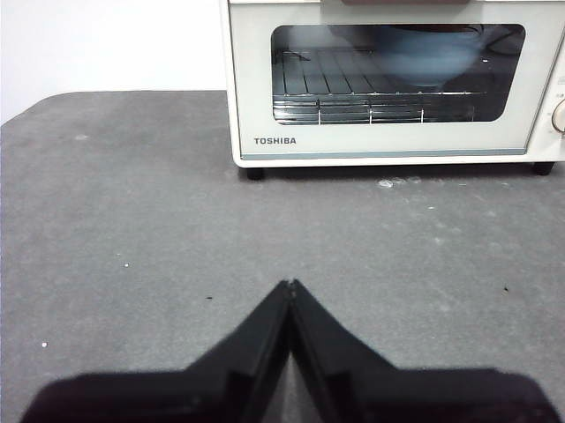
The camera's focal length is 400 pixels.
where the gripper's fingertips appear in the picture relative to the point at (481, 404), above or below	above
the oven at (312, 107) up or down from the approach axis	up
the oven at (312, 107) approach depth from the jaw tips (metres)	0.29
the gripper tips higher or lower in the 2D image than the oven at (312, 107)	lower
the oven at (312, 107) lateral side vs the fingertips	right
